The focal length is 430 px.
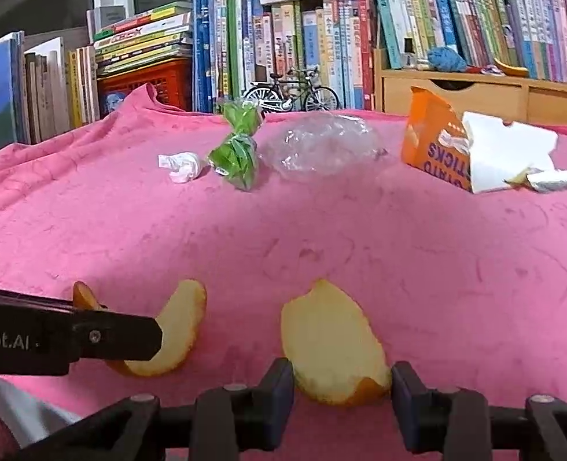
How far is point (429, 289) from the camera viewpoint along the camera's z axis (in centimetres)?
22.9

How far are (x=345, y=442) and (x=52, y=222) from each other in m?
0.38

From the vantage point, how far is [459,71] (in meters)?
0.65

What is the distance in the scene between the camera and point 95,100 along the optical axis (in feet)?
2.74

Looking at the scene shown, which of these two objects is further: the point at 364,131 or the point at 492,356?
the point at 364,131

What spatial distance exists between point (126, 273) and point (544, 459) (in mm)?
280

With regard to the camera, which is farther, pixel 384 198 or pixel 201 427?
pixel 384 198

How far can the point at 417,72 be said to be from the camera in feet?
2.19

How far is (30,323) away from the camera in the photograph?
0.11 meters

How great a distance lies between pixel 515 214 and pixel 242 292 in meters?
0.22

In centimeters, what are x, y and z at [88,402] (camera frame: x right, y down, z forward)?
(-9.8, 8.1, 18.5)

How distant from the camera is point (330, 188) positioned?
39.5 cm

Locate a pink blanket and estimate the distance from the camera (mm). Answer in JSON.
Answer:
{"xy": [461, 273], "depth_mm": 240}

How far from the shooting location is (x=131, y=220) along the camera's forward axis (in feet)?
1.25

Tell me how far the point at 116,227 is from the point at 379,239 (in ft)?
0.75

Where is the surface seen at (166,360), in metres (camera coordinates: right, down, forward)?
(-0.055, 0.058, 0.186)

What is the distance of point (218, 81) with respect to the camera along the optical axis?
80.5 centimetres

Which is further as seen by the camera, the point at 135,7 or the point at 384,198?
the point at 135,7
